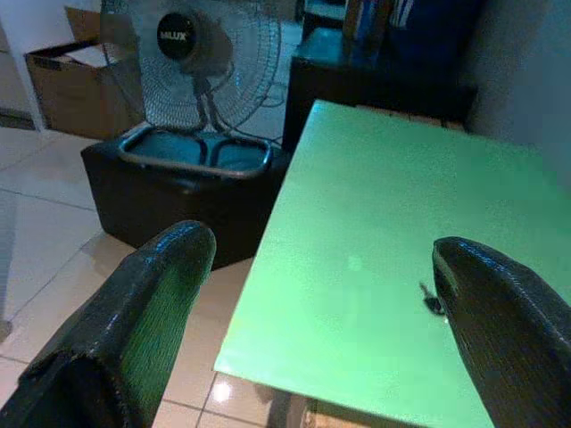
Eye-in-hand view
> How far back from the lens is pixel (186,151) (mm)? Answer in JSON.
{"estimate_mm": 945}
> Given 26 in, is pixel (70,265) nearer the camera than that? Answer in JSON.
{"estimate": false}
